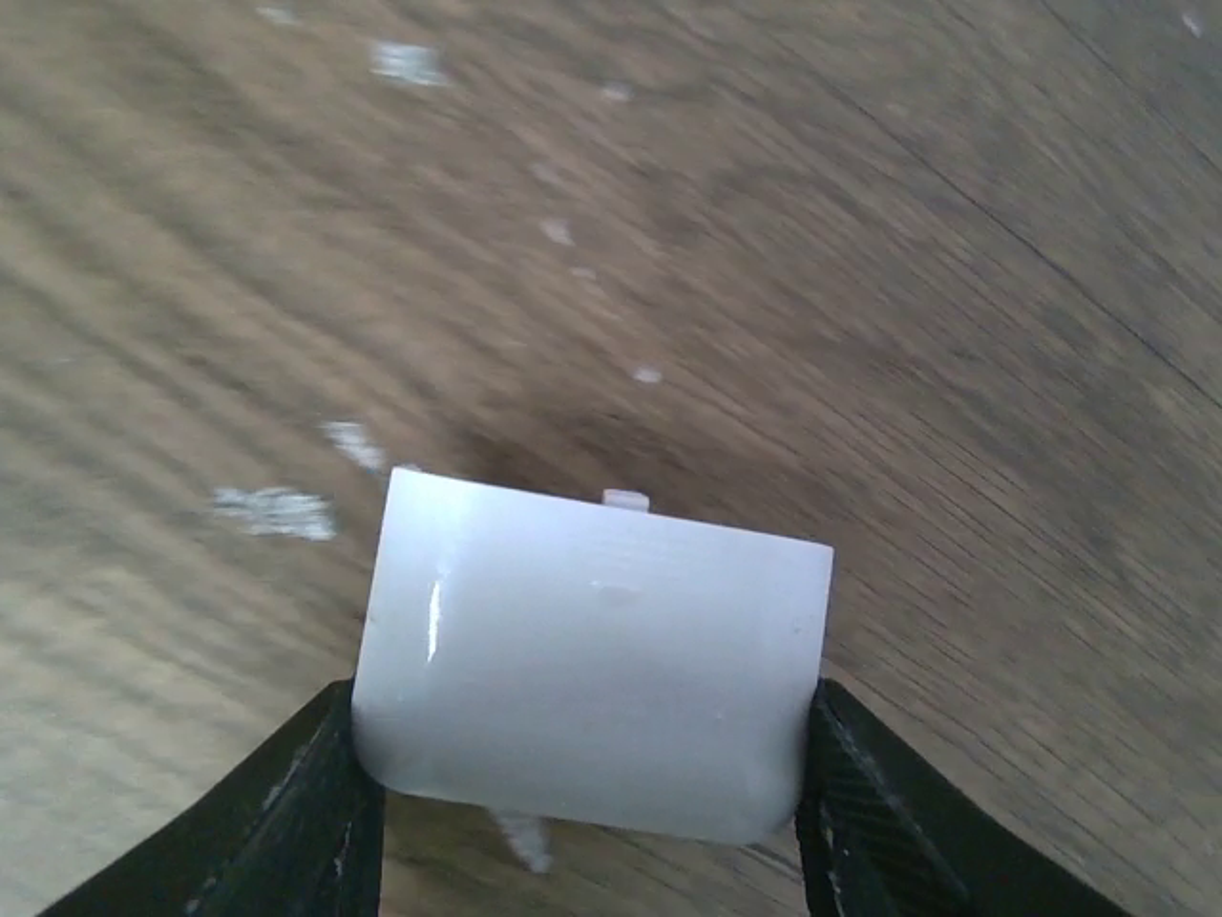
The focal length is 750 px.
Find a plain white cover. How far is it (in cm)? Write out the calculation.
Location: (575, 660)
Opposite edges: (367, 624), (809, 701)
Size in pixels = sqrt((809 - 367)^2 + (701 - 624)^2) = 449 px
True size ≈ 5.1 cm
Distance = focal length * true size / size in pixels = 750 * 5.1 / 449 = 8.5 cm
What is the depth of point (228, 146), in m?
0.10
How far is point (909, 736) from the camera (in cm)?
12.0
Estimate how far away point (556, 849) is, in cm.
10.6
